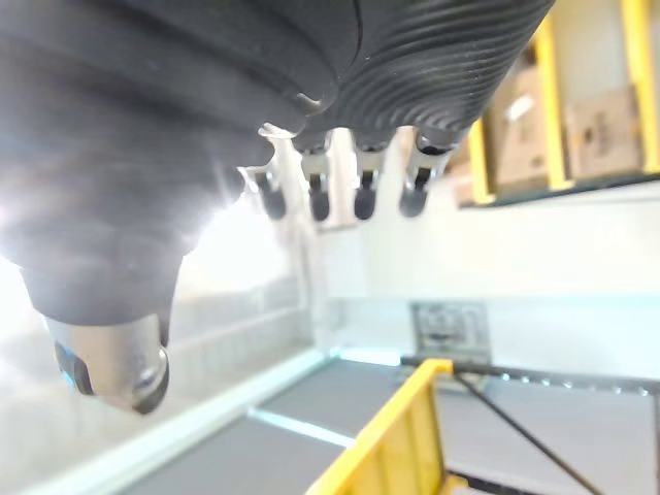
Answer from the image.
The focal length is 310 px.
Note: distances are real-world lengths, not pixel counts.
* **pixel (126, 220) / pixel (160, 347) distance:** 4.9 cm
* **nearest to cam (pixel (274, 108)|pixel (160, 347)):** pixel (274, 108)
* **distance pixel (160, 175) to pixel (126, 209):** 1.0 cm
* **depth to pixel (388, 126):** 10.4 cm
